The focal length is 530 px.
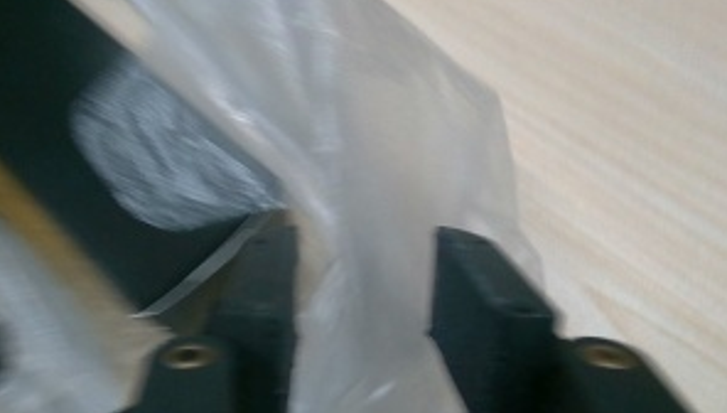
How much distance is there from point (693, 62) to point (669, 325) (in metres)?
0.116

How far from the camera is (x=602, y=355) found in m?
0.073

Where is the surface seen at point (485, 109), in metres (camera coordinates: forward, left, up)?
(0.218, -0.047, 0.038)

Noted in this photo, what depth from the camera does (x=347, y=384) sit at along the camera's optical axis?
0.569ft

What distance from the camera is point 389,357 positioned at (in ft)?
0.587

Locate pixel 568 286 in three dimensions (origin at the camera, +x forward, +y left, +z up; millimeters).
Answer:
(189, -70, -28)

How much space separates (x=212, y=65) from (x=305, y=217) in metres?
0.077

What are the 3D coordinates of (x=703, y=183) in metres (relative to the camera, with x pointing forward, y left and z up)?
(0.212, -0.127, 0.008)

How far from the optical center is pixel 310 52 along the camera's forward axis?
0.222 m

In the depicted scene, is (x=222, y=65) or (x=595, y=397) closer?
(x=595, y=397)

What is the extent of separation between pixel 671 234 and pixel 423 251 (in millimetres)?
90

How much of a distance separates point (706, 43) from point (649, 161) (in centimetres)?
6.7

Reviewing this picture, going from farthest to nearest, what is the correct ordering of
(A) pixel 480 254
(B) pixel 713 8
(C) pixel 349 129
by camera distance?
(B) pixel 713 8 > (C) pixel 349 129 > (A) pixel 480 254

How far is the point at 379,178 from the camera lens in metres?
0.204

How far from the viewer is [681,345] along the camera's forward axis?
184 mm

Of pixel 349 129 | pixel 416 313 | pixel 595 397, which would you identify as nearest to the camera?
pixel 595 397

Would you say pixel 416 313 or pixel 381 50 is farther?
pixel 381 50

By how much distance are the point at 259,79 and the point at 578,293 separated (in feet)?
0.472

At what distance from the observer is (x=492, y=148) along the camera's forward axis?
0.693ft

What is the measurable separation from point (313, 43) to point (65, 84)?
10.1 centimetres

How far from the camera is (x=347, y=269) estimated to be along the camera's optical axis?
0.189 meters

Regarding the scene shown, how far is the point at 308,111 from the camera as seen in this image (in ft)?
0.694

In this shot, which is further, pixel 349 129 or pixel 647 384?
pixel 349 129
